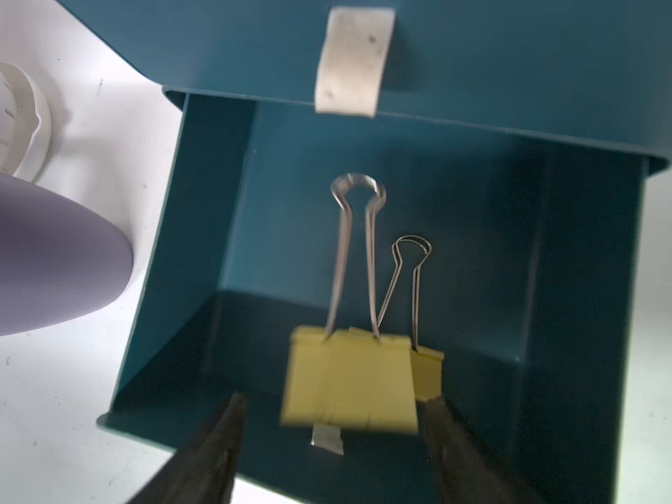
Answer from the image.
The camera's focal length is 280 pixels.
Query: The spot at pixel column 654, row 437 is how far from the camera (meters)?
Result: approximately 0.136 m
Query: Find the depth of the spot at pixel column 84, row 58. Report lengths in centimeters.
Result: approximately 23.1 cm
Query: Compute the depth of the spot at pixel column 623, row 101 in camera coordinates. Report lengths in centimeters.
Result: approximately 6.8 cm
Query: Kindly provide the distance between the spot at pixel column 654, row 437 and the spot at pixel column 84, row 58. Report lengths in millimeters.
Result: approximately 439 mm
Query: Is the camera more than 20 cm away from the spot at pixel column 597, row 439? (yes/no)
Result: no
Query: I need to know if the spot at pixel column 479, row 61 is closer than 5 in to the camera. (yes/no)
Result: yes
